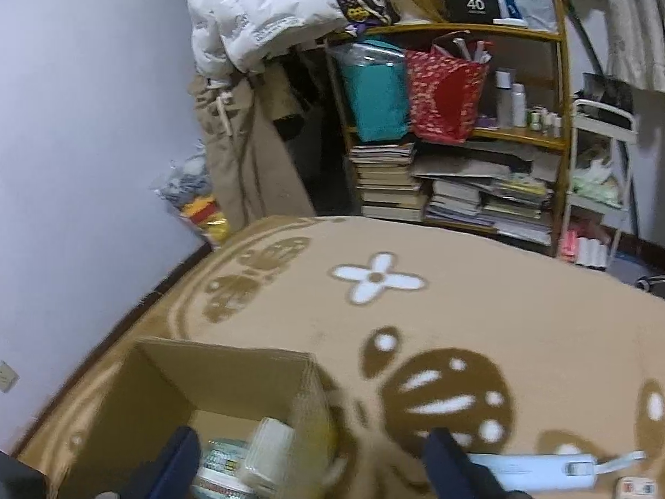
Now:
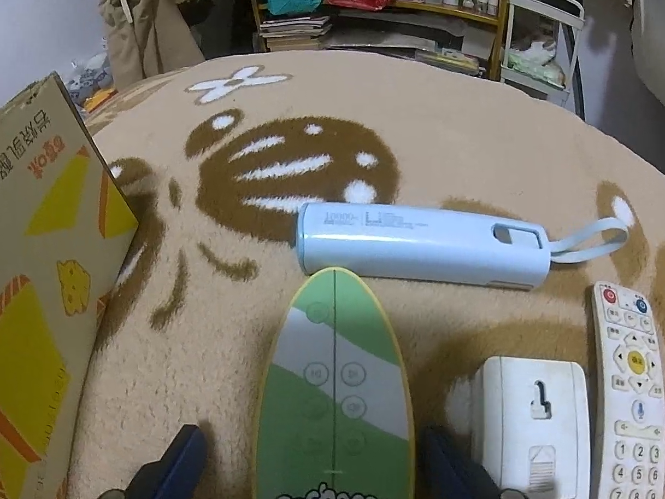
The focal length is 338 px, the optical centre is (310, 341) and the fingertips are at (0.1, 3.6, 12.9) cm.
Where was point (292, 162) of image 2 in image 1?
[447, 399]
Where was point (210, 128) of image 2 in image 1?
[376, 348]
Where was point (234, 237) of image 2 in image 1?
[415, 462]
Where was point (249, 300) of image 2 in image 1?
out of view
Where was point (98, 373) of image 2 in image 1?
out of view
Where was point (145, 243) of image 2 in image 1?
[346, 456]
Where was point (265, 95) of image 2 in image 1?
[412, 308]
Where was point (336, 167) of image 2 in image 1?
[477, 407]
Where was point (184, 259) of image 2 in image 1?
[380, 474]
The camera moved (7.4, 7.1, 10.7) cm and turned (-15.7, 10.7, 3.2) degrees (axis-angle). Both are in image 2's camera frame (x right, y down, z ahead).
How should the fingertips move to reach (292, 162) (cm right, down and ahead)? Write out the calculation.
In image 1: (447, 399)
Lens distortion: too large to triangulate
Depth by eye ≈ 17.4 cm
Right of the camera ≈ -1.1 cm
Down from the camera ≈ -10.2 cm
From the fingertips = (right, down, depth) - fingertips = (-1.1, -10.2, 17.4) - (0.1, 3.6, 12.9) = (-1.2, -13.8, 4.5) cm
If I closed now, would that point be between the fingertips? no
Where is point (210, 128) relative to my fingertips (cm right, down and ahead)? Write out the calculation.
In image 1: (376, 348)
Lens distortion: too large to triangulate
Depth by eye ≈ 20.2 cm
Right of the camera ≈ -7.3 cm
Down from the camera ≈ -15.4 cm
From the fingertips = (right, down, depth) - fingertips = (-7.3, -15.4, 20.2) - (0.1, 3.6, 12.9) = (-7.4, -19.0, 7.3) cm
If I closed now, would that point be between the fingertips? no
